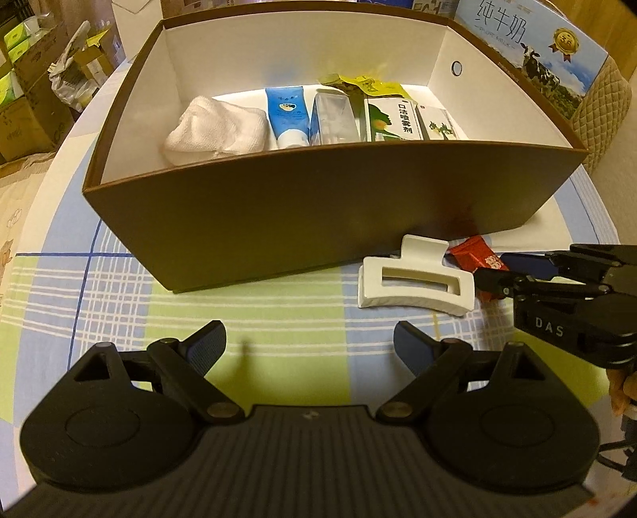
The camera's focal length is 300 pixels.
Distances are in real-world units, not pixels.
Input: I'm wondering how far the point at 99,114 is from the point at 388,365. Tell me briefly.
Output: Looks like 460 millimeters.
Input: Can you tell how far the point at 497,424 is from the camera? Tell me briefly.
Output: Roughly 48 millimeters.
Input: What's the depth to the point at 110,103? Tell me briefly.
Output: Its depth is about 315 millimeters.
Input: How far is the point at 388,365 from me, looking through this camera? Tell me briefly.
Output: That's 194 millimeters.
Input: Which has more distance from the camera: the point at 457,373 or the point at 99,114? Tell me briefly.
Output: It would be the point at 99,114.
